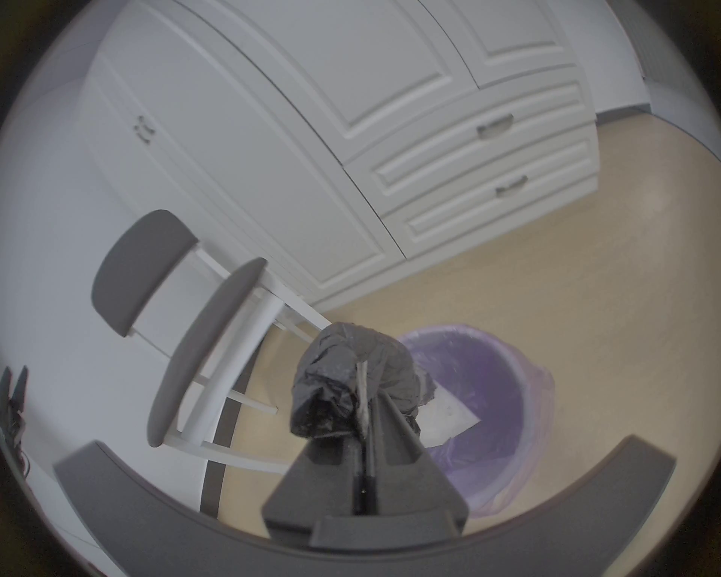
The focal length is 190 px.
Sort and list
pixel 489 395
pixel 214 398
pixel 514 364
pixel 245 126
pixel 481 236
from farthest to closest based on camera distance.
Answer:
pixel 481 236 > pixel 245 126 > pixel 214 398 > pixel 489 395 > pixel 514 364

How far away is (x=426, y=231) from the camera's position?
22.82 inches

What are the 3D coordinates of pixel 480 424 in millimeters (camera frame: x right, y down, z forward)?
(169, 192, 215)

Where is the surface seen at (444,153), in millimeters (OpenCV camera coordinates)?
(211, -340, 407)

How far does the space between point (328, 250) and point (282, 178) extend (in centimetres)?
27.2

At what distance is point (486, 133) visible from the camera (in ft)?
1.147

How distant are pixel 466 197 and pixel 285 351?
983 mm

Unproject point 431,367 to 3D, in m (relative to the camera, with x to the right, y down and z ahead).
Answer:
(0.108, 0.119, 0.275)

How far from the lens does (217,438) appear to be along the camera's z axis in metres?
0.661

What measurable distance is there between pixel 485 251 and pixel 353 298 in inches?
21.09

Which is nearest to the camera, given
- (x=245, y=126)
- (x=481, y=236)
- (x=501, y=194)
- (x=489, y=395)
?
(x=489, y=395)

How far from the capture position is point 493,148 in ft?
1.222

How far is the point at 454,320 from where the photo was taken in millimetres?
498

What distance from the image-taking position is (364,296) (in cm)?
81.1

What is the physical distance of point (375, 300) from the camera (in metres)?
0.748

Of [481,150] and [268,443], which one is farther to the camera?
[268,443]

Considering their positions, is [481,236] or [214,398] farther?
[481,236]

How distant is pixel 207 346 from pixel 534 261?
0.758 meters

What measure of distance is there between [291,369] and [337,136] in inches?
33.92

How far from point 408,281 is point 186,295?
3.643ft

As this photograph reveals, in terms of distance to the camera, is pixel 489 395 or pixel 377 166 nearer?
pixel 489 395

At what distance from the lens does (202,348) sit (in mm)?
229

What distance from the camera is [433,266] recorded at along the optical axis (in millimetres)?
676
